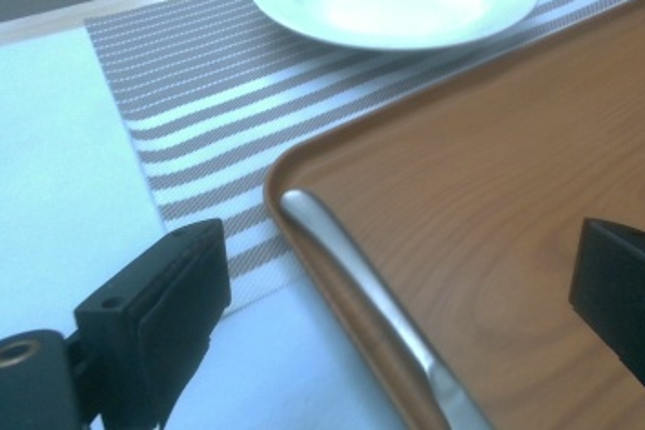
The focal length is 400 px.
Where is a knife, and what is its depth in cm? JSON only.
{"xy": [303, 208], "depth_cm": 19.2}
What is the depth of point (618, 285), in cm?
8.0
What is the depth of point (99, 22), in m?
0.314
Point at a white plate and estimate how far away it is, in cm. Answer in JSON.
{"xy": [370, 20], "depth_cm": 30.3}
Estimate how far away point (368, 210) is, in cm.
19.6
